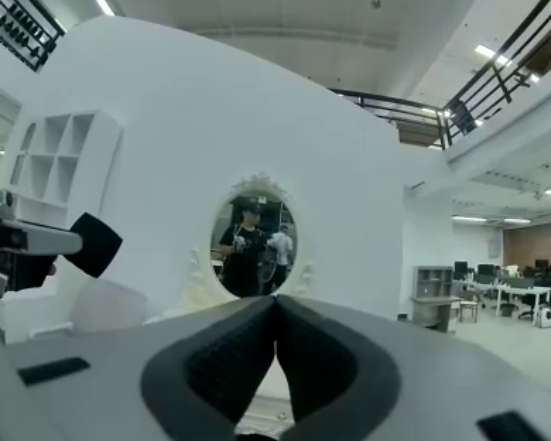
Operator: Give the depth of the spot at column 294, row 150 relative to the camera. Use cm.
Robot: Approximately 116 cm.
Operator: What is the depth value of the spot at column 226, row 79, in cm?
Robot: Estimated at 125 cm.
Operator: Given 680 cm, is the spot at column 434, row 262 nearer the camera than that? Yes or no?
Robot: yes
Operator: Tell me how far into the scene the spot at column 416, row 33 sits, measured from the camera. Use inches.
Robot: The spot at column 416, row 33 sits about 109 in away.
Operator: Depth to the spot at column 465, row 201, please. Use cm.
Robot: The camera is 383 cm from the spot at column 465, row 201.
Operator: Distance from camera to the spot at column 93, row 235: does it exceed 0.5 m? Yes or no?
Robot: no
